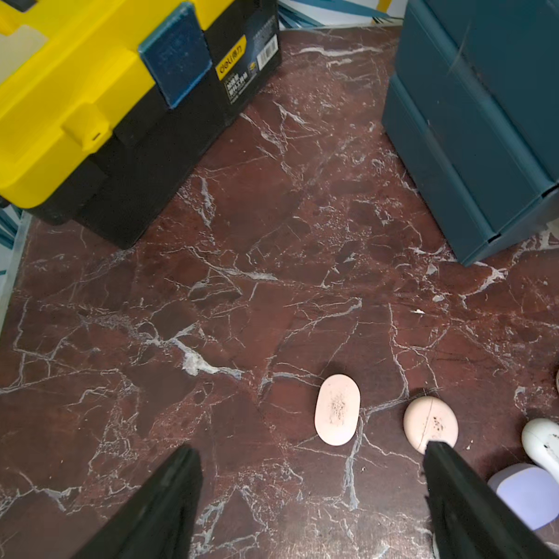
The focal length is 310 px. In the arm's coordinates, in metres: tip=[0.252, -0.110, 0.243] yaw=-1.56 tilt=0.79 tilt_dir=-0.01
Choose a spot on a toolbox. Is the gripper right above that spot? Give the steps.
Toolbox: pixel (10, 97)
Where the gripper would land: (308, 410)
Offset right in the picture ≈ -0.205 m
Offset up in the picture ≈ 0.196 m
Picture right, in the arm's axes = (cos(yaw), sin(yaw)) = (cos(-1.56), sin(-1.56)) = (0.011, -1.000)
Picture up, in the arm's axes = (-sin(yaw), cos(yaw)) = (1.000, 0.011)
Move = offset right * picture right + offset up * picture up = -0.205 * (0.011, -1.000) + 0.196 * (1.000, 0.011) = (0.194, 0.207) m
New position = tip + move = (0.252, -0.110) + (0.194, 0.207) = (0.446, 0.097) m
Length of the move = sqrt(0.194^2 + 0.207^2) = 0.284 m
Lined up (within 0.02 m)? 0.284 >= 0.02, so no
